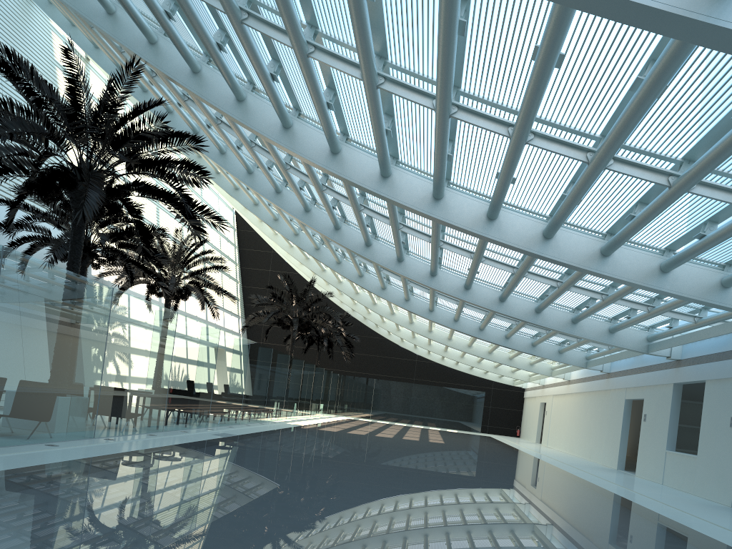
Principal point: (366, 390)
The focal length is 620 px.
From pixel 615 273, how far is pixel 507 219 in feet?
6.32

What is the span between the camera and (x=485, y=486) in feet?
36.7

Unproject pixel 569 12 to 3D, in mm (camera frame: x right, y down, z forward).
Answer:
(1587, -2950, 4864)

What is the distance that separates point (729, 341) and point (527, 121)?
29.7 feet

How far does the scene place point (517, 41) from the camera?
19.9ft

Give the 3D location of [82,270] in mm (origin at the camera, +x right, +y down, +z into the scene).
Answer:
(-7977, -3375, 17540)

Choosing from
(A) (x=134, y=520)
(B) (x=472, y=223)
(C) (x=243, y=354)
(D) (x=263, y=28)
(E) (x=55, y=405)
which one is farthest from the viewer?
(C) (x=243, y=354)

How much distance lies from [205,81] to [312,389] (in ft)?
67.8

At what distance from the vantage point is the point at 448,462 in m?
15.2

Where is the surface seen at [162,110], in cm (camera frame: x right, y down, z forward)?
(-562, -774, 1723)

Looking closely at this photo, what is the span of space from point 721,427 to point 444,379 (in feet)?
91.7

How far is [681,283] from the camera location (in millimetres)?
9928

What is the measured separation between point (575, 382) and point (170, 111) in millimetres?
18775

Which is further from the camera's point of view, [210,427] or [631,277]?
[210,427]

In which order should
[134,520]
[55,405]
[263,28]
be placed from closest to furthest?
[134,520] → [263,28] → [55,405]

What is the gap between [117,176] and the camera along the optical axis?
453 inches

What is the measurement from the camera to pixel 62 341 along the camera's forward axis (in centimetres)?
956

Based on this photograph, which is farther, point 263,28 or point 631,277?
point 631,277

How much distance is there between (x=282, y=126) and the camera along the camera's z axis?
10628 mm

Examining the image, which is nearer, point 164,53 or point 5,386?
point 5,386

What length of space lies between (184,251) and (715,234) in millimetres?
18606

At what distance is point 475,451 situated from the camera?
21138 millimetres

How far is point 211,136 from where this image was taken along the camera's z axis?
15946 millimetres
